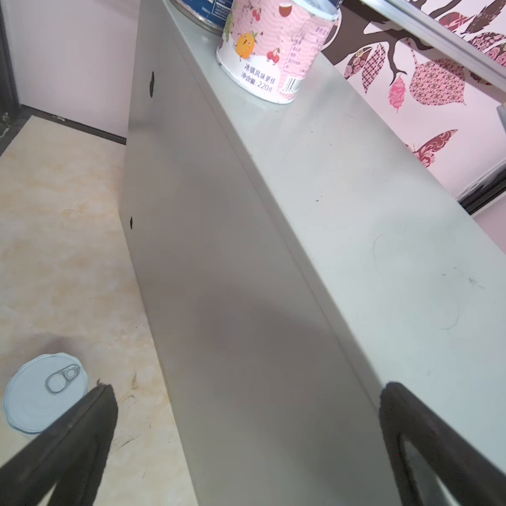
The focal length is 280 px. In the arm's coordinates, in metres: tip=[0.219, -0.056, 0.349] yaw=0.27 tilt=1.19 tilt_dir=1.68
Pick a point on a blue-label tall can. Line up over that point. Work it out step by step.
Blue-label tall can: pixel (203, 16)
Going straight down, the gripper lands at: (139, 470)
Offset right in the picture ≈ -0.043 m, ignoring height (the point only appears right of the landing spot because of the viewpoint)
Offset up in the picture ≈ 0.272 m
Picture right, in the arm's axes = (cos(yaw), sin(yaw)) = (cos(0.27), sin(0.27)) = (0.964, 0.267)
Picture up, in the arm's axes = (-sin(yaw), cos(yaw)) = (-0.267, 0.964)
Move = offset right × picture right + offset up × picture up = -0.043 × (0.964, 0.267) + 0.272 × (-0.267, 0.964) = (-0.114, 0.251) m
New position = tip + move = (0.219, -0.056) + (-0.114, 0.251) = (0.105, 0.195) m
Distance to move = √((-0.114)² + 0.251²) = 0.276 m
Lined up before moving (within 0.02 m)? 0.276 ≥ 0.02, so no
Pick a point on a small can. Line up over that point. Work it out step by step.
Small can: pixel (275, 32)
Going straight down, the gripper lands at: (139, 470)
Offset right in the picture ≈ 0.006 m
Offset up in the picture ≈ 0.199 m
Picture right, in the arm's axes = (cos(yaw), sin(yaw)) = (cos(0.27), sin(0.27)) = (0.964, 0.267)
Picture up, in the arm's axes = (-sin(yaw), cos(yaw)) = (-0.267, 0.964)
Move = offset right × picture right + offset up × picture up = 0.006 × (0.964, 0.267) + 0.199 × (-0.267, 0.964) = (-0.047, 0.193) m
New position = tip + move = (0.219, -0.056) + (-0.047, 0.193) = (0.172, 0.137) m
Distance to move = √((-0.047)² + 0.193²) = 0.199 m
Lined up before moving (within 0.02 m)? 0.199 ≥ 0.02, so no
